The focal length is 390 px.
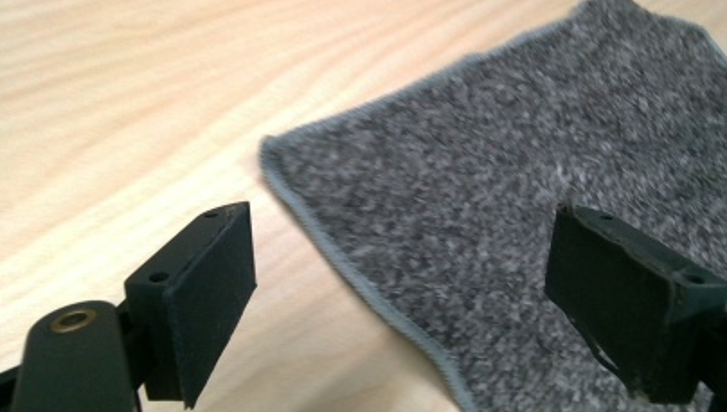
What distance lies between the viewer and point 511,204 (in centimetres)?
16.4

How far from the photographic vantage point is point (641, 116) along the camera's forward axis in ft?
0.69

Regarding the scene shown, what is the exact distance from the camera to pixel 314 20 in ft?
0.66

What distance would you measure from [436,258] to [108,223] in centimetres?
11.5

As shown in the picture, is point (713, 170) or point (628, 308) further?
point (713, 170)

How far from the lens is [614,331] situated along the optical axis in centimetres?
7.5

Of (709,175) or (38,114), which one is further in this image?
(709,175)

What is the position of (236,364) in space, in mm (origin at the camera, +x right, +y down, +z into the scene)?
(-38, 48, 118)

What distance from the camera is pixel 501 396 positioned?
0.13m

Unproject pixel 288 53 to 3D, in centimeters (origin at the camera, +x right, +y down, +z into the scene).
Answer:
(-3.6, -7.3, 18.6)

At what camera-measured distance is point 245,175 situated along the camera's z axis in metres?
0.15

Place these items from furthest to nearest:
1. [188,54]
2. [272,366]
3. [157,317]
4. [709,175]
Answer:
[709,175] → [188,54] → [272,366] → [157,317]

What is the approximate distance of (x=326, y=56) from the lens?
0.619ft

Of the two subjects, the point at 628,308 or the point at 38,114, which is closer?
the point at 628,308

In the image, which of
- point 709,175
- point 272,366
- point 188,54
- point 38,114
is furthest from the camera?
point 709,175

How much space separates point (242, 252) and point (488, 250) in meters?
0.10

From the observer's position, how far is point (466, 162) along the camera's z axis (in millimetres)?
171

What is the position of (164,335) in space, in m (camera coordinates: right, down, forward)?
(-0.033, 0.021, 0.065)

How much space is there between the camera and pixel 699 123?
215 mm

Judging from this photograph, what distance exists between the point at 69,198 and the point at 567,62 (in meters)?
0.25

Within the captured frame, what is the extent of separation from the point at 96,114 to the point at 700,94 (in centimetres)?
31.7

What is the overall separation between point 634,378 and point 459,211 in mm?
94

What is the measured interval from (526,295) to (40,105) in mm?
197
